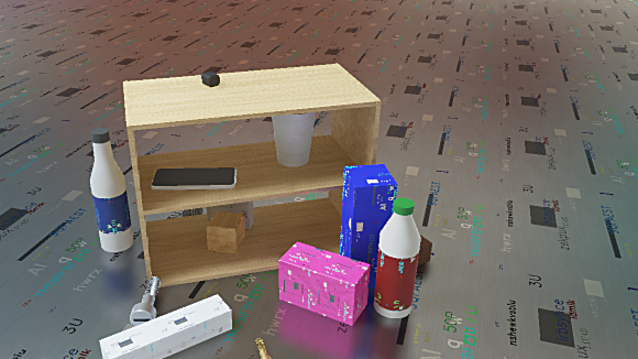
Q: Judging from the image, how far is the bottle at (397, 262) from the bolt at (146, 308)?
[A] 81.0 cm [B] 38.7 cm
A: B
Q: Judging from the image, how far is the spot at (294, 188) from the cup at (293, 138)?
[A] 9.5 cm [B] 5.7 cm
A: A
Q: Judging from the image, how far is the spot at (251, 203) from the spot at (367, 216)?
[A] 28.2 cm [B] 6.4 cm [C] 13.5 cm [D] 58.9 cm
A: A
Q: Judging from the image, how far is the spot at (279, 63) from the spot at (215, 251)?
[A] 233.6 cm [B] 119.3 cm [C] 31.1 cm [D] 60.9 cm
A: B
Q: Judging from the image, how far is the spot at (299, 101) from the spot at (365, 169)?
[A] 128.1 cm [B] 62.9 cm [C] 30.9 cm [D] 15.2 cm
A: D
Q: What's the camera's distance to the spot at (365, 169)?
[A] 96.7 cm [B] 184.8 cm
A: A
